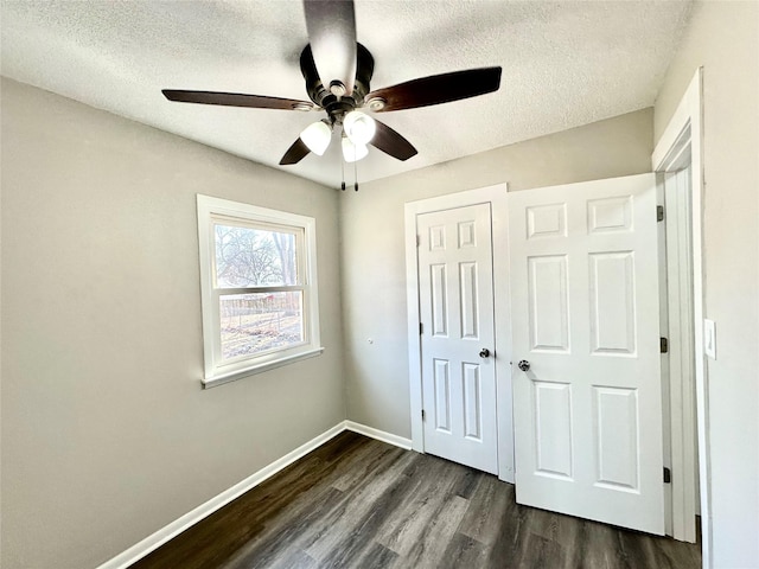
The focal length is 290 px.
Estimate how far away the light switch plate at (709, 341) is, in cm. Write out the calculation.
Edge pixels: (710, 319), (710, 358)
True size ≈ 12.7 cm
Size in the image = 358 - 319 = 39 px
Depth = focal length × true size / size in the image = 290 × 12.7 / 39 = 94.4 cm
